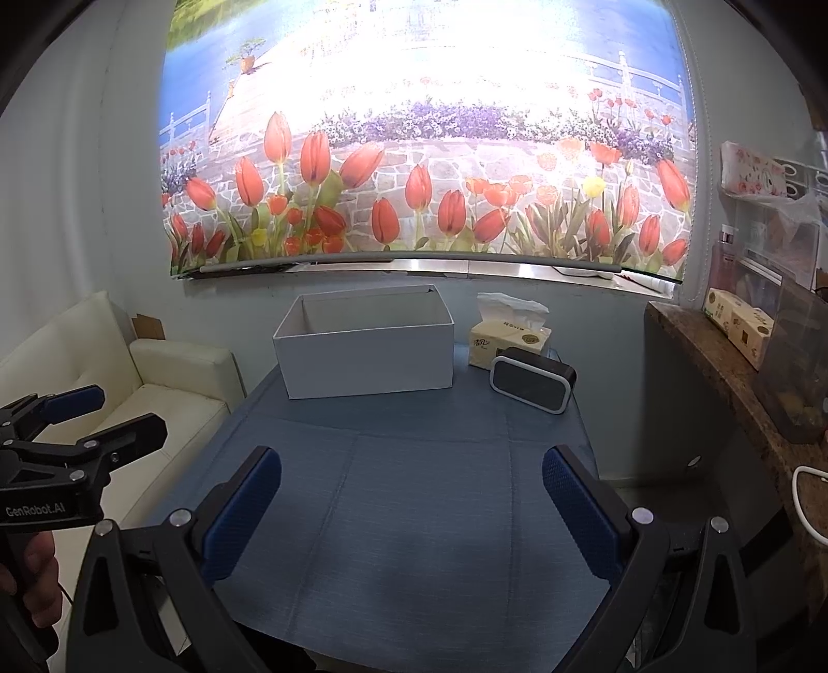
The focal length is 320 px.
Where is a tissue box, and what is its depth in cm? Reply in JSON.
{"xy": [490, 337], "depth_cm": 54.1}
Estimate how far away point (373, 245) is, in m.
0.66
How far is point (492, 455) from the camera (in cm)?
40.0
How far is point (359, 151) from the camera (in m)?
0.57
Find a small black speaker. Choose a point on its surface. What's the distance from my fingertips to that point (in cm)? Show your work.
Where the fingertips would meet: at (411, 445), depth ≈ 12.9 cm
Small black speaker: at (527, 377), depth ≈ 46.9 cm
Forward = object depth - fingertip depth = 46.9 - 12.9 = 34.0 cm
Right of the fingertips ≈ 18.3 cm
Down from the fingertips ≈ -0.6 cm
Distance = √(forward² + right² + down²) = √(34.0² + 18.3² + (-0.6)²) = 38.6 cm
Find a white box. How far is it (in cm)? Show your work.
Location: (383, 339)
Edges: (275, 348), (453, 334)
Apparent span = √((453 - 275)² + (348 - 334)²) = 179 px
Actual span ≈ 27.9 cm
Distance from the camera = focal length × actual span / apparent span = 320 × 27.9 / 179 = 49.9 cm
